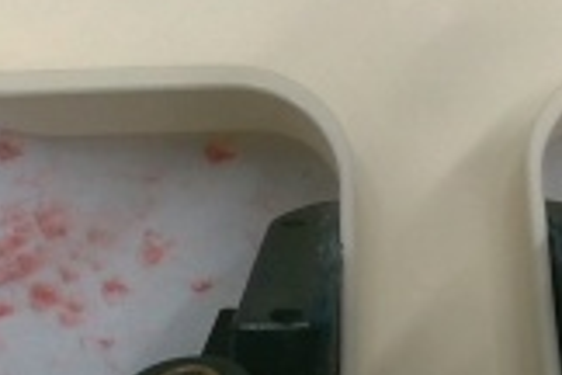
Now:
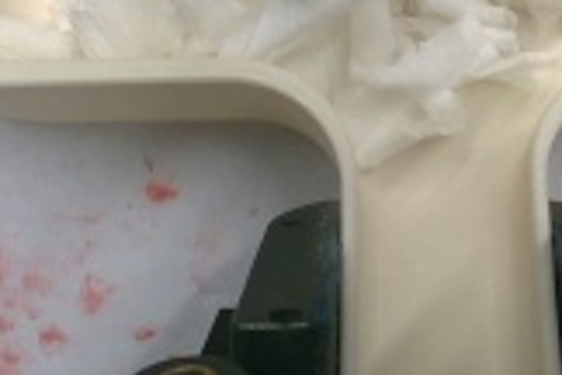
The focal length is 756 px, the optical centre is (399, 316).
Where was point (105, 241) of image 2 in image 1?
[165, 199]
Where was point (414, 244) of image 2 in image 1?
moved
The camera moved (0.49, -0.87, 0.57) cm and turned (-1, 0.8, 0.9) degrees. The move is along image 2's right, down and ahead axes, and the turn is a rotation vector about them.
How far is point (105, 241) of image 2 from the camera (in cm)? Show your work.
Same point in image 1: (165, 199)
Lens distortion: small
With the camera's turn undone = (165, 199) rotated by (1, -0.8, -0.9) degrees = (151, 189)
Shift in y = 189 - 241 = -52 px
Pixels from centre = 189 - 316 = -127 px
Depth = (focal length * move down - pixels from centre * move ahead) / shift = (756 * (-0.87) - (-127) * 0.57) / (-52) = (-657.72 - (-72.39)) / (-52) = -585.33 / (-52) = 11.3 cm
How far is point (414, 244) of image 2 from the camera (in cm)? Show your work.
Same point in image 1: it moved, so can't triangulate
Depth: about 10.1 cm
